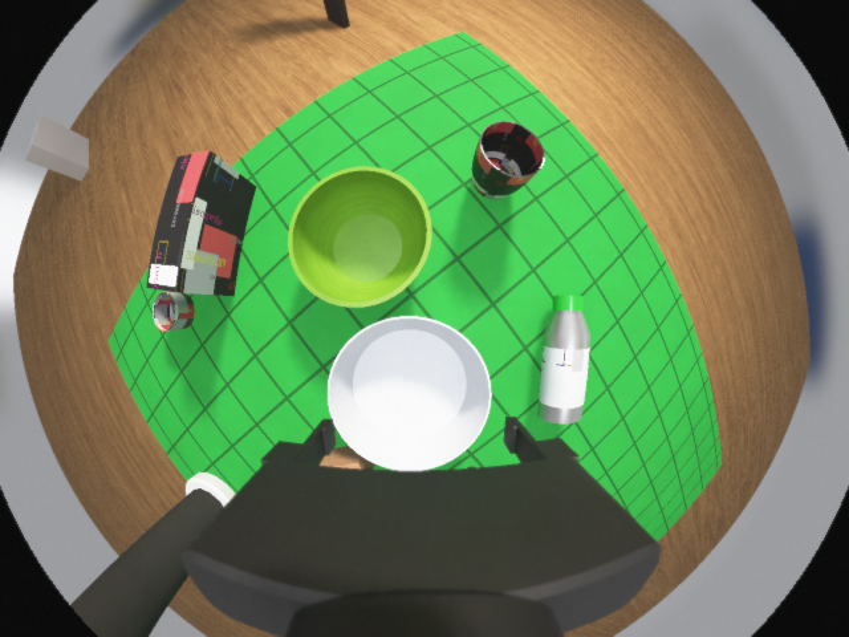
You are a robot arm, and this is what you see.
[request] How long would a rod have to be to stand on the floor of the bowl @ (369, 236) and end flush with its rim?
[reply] 5.0 centimeters.
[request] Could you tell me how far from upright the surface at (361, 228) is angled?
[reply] 90 deg.
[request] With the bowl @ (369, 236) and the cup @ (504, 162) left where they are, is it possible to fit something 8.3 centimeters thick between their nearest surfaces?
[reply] No.
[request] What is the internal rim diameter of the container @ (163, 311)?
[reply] 3.9 centimeters.
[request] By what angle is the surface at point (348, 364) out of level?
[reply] 73 deg.
